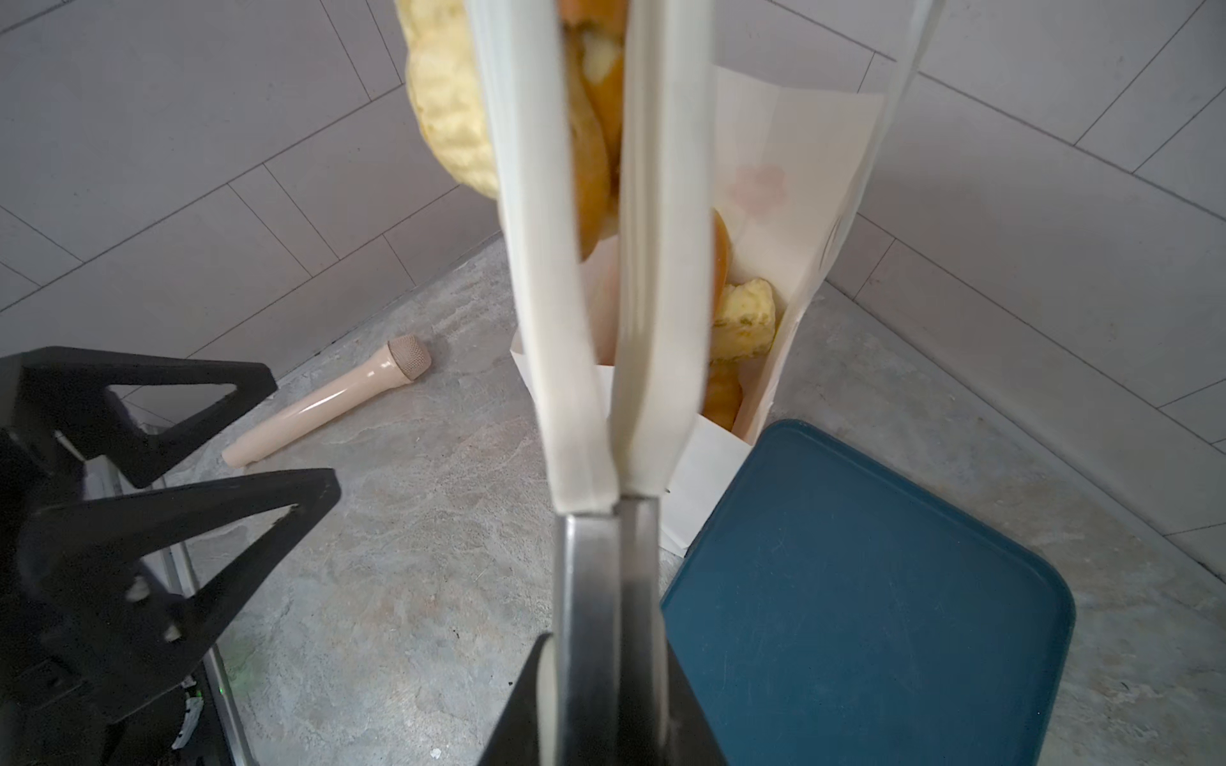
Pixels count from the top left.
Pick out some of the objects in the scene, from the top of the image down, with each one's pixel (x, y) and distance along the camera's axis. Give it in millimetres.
1. beige microphone: [403, 359]; 476 mm
2. blue tray: [831, 608]; 364 mm

